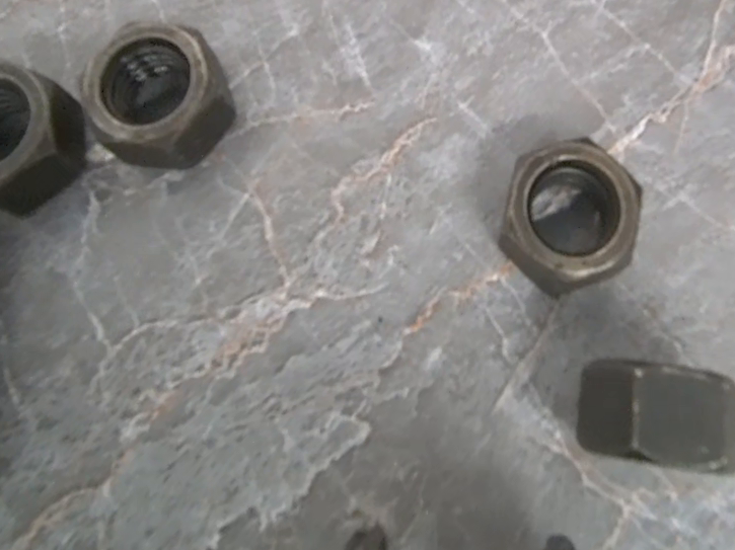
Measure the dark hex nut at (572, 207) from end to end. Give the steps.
Real span ≈ 2.3 cm
Edges: (555, 295), (586, 140)
Span in pixels = √((586 - 555)² + (295 - 140)²) = 158 px
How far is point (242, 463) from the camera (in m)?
0.105
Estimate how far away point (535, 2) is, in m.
0.129
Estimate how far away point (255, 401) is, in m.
0.107
